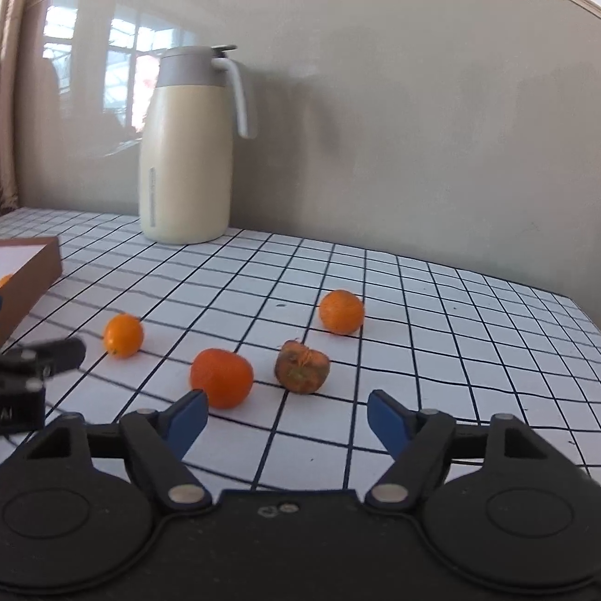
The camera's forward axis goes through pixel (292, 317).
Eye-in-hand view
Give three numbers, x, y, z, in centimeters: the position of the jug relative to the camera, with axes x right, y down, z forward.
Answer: (-13.1, -19.3, 39.8)
